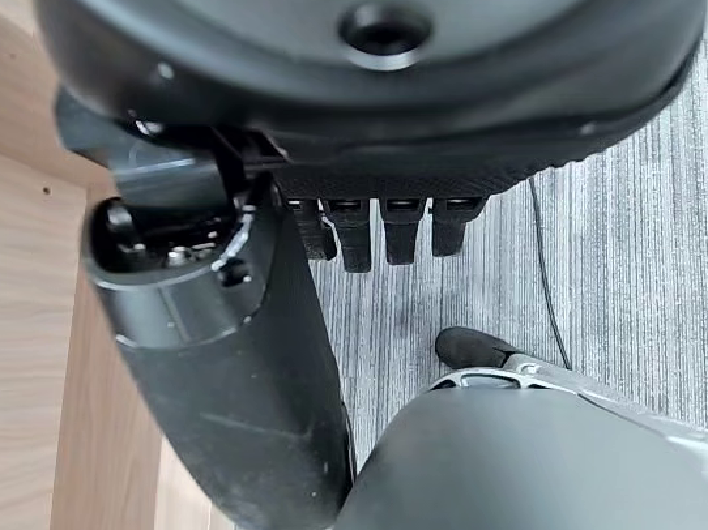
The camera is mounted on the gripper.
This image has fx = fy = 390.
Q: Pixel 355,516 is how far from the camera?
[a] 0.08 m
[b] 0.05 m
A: a
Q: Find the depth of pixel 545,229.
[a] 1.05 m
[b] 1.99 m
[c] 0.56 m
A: c
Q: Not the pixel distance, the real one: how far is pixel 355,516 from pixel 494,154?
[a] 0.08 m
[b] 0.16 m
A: a
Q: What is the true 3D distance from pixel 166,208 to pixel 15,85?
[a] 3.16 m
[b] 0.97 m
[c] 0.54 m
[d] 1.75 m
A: c
